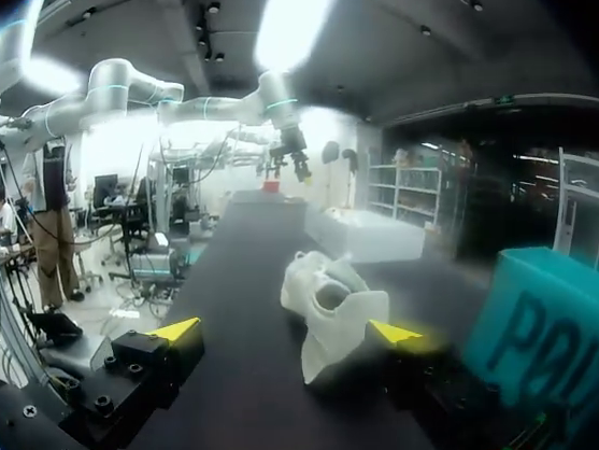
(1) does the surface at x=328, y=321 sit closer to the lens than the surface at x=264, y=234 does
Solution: yes
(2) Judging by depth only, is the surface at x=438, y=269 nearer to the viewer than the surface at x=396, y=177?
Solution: yes
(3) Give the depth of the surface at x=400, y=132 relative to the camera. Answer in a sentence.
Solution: The surface at x=400, y=132 lies at roughly 4851 millimetres from the camera.
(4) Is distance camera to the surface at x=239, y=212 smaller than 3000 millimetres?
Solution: yes
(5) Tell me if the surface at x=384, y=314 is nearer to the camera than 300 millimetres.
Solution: yes
